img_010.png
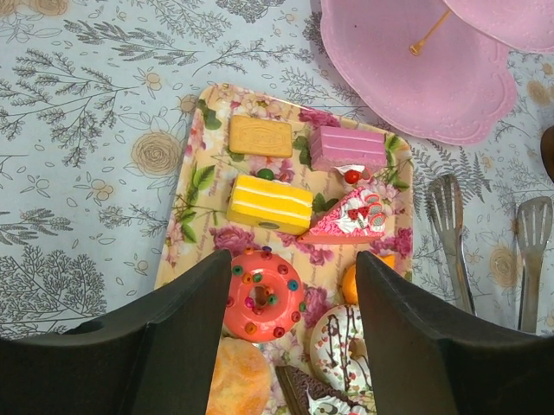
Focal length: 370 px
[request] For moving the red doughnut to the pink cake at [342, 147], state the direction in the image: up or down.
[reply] up
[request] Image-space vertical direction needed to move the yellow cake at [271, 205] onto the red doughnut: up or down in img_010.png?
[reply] down
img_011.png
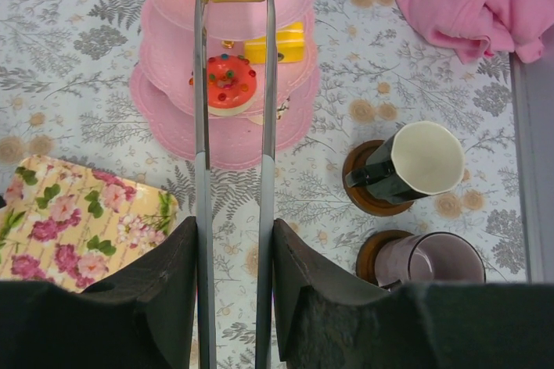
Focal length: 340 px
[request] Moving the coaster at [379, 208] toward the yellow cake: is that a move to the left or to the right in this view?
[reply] left
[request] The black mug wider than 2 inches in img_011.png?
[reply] yep
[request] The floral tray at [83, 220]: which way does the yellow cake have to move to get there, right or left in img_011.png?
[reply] left
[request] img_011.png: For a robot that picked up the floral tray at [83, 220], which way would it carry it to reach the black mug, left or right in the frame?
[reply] right
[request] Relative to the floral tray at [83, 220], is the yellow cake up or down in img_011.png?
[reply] up
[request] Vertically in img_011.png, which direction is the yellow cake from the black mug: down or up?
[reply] up
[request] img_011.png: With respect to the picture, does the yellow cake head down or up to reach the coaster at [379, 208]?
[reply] down
